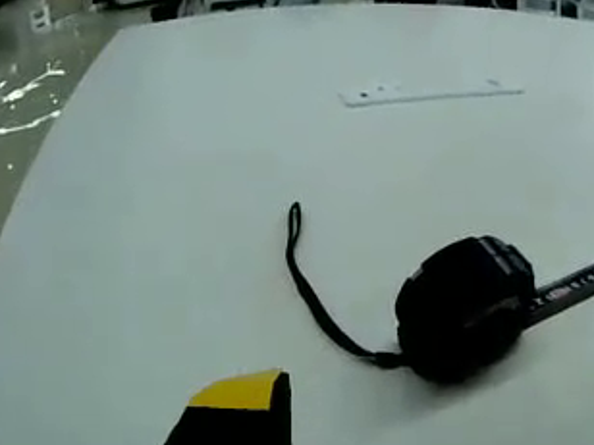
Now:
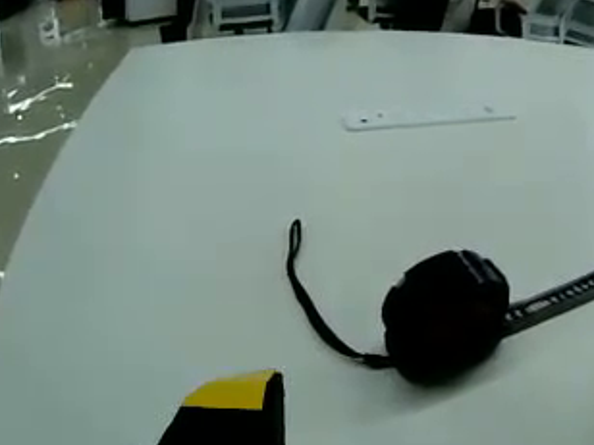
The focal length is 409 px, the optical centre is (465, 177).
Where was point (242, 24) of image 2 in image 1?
[233, 2]
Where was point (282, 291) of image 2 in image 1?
[282, 283]
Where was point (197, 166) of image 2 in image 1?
[188, 148]
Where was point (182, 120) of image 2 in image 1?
[171, 100]
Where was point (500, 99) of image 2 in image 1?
[504, 72]
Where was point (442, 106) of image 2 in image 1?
[445, 80]
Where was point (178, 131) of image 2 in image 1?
[167, 112]
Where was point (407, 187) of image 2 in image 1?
[413, 165]
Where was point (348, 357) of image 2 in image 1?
[357, 356]
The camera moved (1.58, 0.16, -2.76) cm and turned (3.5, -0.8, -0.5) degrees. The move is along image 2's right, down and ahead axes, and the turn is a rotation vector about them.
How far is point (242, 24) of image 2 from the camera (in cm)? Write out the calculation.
In image 1: (233, 2)
Lens distortion: too large to triangulate
Depth by eye ≈ 252.3 cm
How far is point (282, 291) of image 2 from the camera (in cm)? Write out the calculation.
In image 1: (282, 283)
Lens distortion: too large to triangulate
Depth by eye ≈ 30.3 cm
